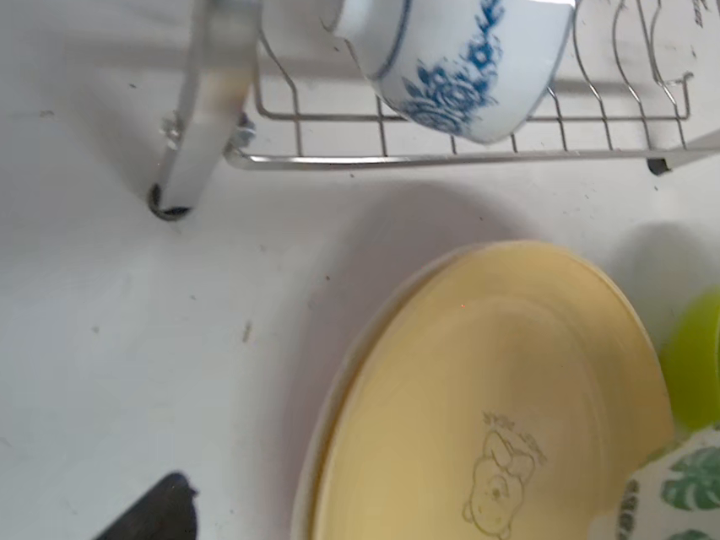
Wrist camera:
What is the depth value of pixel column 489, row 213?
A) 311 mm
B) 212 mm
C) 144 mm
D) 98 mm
A) 311 mm
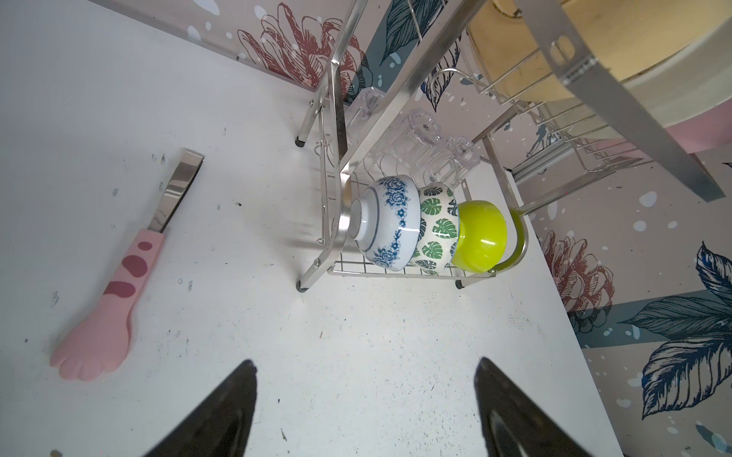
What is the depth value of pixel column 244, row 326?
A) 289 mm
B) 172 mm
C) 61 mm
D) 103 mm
A) 289 mm
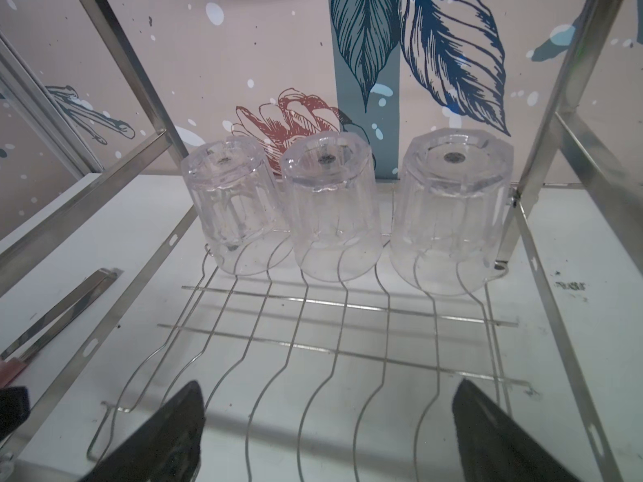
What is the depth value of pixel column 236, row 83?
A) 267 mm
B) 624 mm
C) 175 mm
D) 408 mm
D) 408 mm
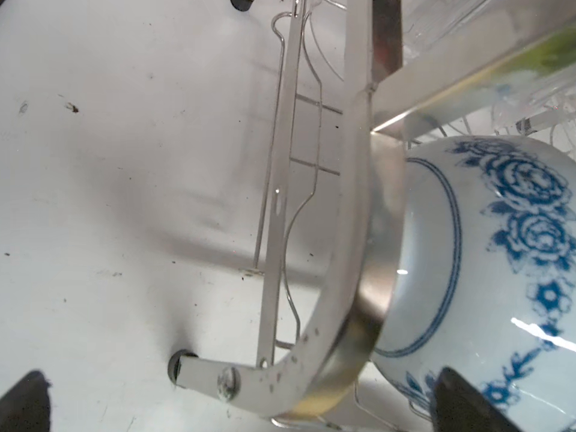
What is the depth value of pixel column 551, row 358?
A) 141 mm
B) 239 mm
A) 141 mm
